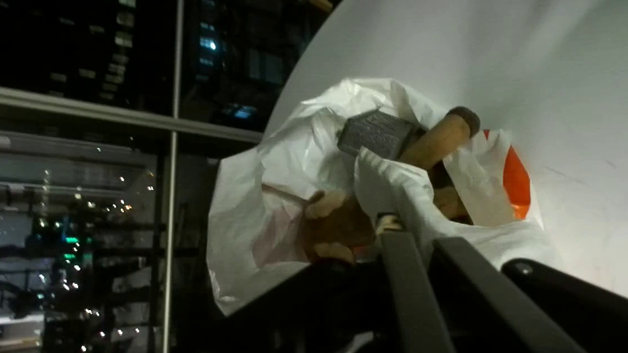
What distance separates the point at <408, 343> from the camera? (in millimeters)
78
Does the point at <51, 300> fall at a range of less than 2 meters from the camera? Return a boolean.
false
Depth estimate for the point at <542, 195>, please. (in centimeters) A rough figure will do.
33
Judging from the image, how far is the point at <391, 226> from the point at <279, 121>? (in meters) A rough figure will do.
0.60
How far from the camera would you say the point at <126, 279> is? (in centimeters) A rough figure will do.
322
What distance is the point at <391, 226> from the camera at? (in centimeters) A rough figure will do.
15
